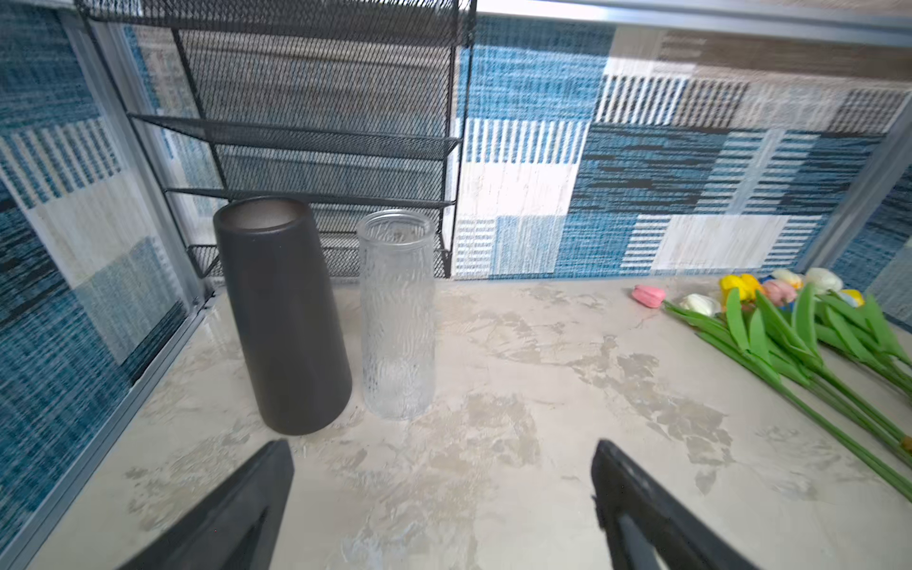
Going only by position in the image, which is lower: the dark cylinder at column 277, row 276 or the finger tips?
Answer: The finger tips are lower in the image.
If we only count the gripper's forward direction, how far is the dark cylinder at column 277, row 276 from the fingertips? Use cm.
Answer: Approximately 15.8 cm.
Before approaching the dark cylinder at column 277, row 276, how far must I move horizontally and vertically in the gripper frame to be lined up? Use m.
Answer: It's 0.120 m left and 0.022 m down in the gripper's frame.
